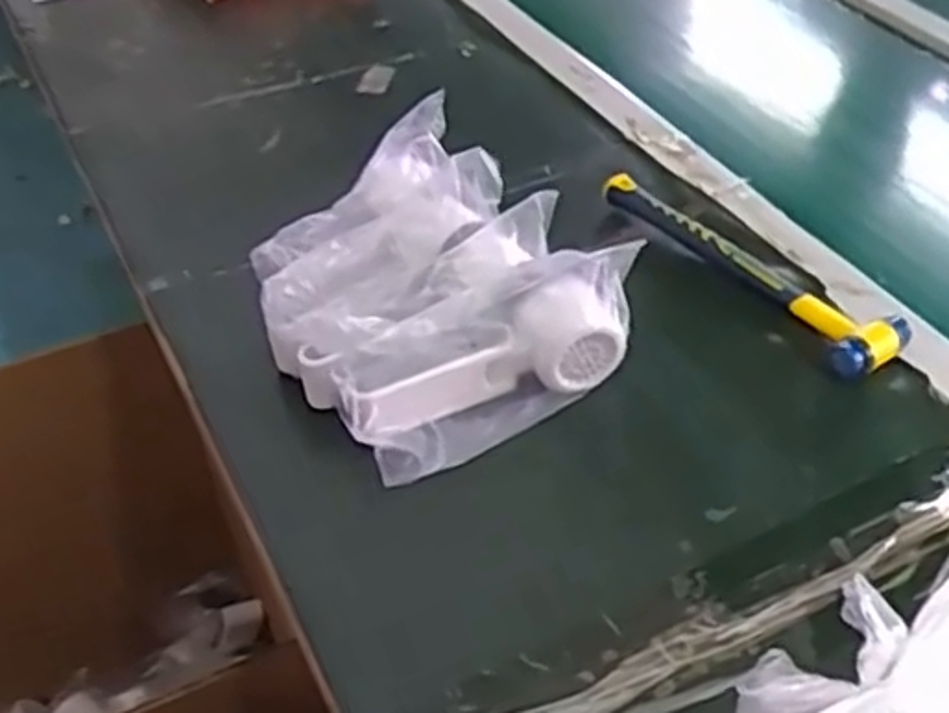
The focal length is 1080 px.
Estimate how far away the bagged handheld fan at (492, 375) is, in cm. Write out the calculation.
Opposite edges: (337, 406), (643, 246)
Actual span across the line of sight ≈ 20.3 cm
Span in pixels = √((643 - 337)² + (406 - 246)²) = 345 px
Depth = focal length × actual span / span in pixels = 1080 × 20.3 / 345 = 63.5 cm
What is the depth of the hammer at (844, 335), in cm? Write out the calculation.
Opposite edges: (603, 193), (901, 351)
Actual span across the line of sight ≈ 23.3 cm
Span in pixels = √((901 - 603)² + (351 - 193)²) = 337 px
Depth = focal length × actual span / span in pixels = 1080 × 23.3 / 337 = 74.7 cm
